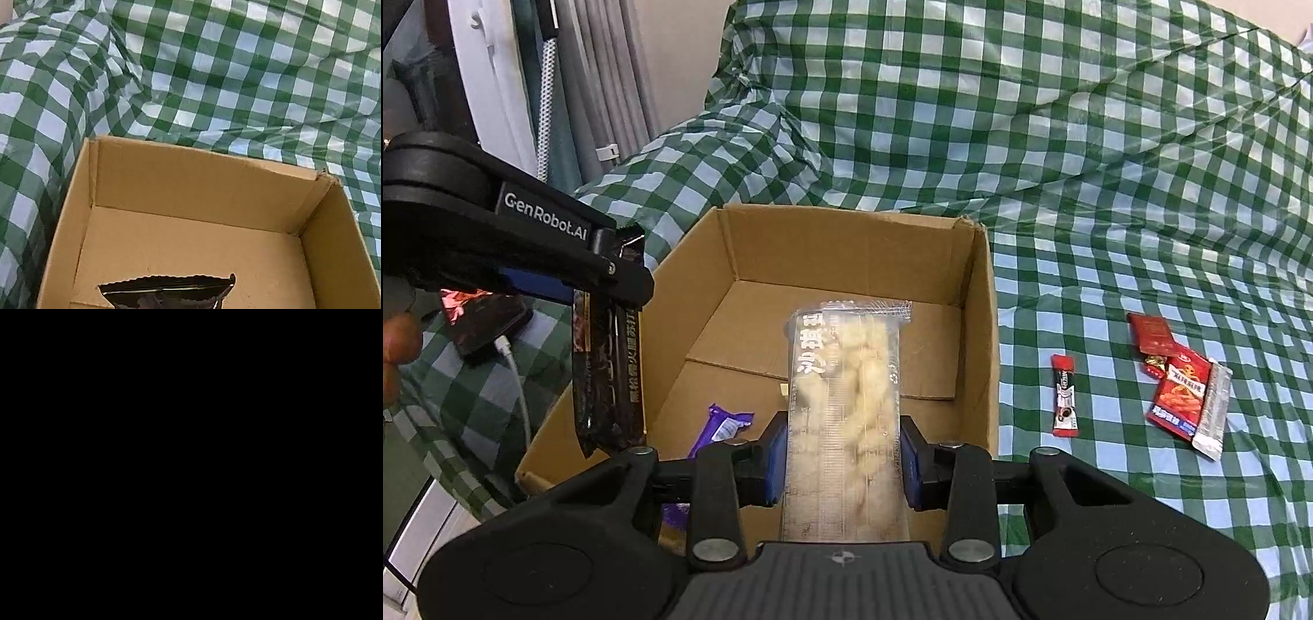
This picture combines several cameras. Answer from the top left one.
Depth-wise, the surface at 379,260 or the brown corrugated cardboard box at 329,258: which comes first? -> the brown corrugated cardboard box at 329,258
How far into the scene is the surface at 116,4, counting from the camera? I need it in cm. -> ~58.6 cm
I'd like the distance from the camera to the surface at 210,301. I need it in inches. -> ~5.3 in
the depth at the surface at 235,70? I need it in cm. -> ~63.2 cm
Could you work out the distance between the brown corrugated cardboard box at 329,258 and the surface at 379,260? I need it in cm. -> ~17.3 cm
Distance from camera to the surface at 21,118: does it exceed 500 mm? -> no
